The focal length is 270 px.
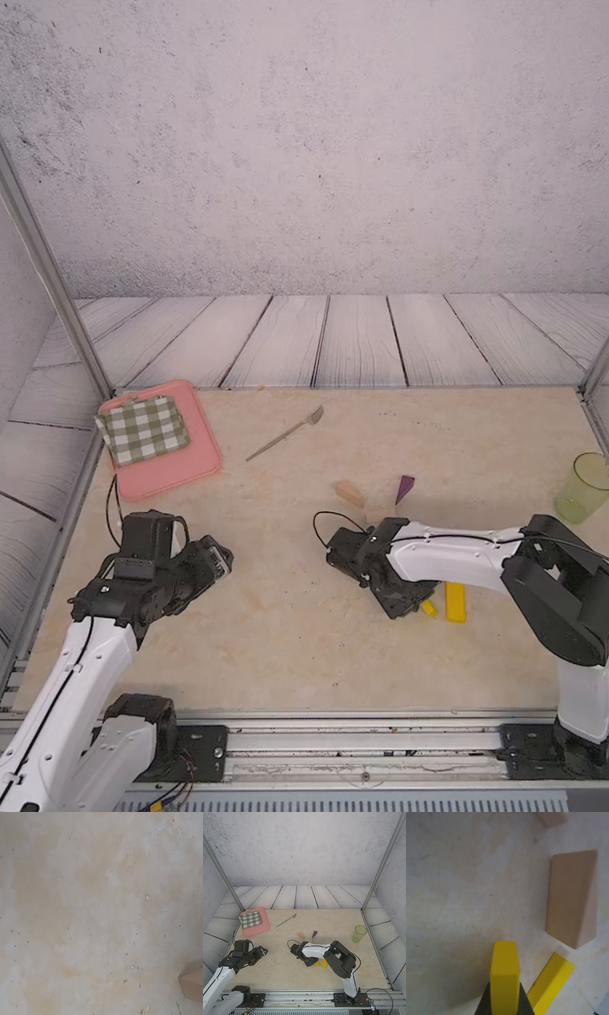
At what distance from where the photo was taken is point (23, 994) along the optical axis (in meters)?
0.189

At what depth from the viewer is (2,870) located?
0.572 ft

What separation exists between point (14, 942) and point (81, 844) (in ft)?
0.295

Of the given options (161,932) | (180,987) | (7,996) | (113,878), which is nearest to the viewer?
(7,996)

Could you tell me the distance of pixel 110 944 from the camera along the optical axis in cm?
24.2

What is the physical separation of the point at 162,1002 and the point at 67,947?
0.444ft

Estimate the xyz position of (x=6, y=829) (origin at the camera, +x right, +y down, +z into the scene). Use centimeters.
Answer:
(-6.5, -5.3, 17.4)

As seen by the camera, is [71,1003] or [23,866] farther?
[71,1003]

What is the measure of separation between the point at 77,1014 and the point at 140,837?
0.520ft

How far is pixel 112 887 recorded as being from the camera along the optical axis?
9.43 inches

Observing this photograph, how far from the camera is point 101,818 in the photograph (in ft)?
0.743

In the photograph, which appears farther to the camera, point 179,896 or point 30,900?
point 179,896

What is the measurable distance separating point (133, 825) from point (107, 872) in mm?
51

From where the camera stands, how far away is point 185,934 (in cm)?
31.3

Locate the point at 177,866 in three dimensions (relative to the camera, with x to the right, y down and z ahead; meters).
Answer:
(0.077, -0.046, 0.297)

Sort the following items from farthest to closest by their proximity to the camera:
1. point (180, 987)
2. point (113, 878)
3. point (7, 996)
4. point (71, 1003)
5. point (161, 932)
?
point (180, 987), point (161, 932), point (113, 878), point (71, 1003), point (7, 996)

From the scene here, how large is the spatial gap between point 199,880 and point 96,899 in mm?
150

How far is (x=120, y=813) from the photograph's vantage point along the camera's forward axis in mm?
241

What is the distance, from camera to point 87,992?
228mm

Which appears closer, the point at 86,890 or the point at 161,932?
the point at 86,890

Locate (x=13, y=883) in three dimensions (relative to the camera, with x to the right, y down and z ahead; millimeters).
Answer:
(-62, -19, 180)

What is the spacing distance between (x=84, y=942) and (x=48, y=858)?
2.80 inches

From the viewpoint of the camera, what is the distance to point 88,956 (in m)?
0.227
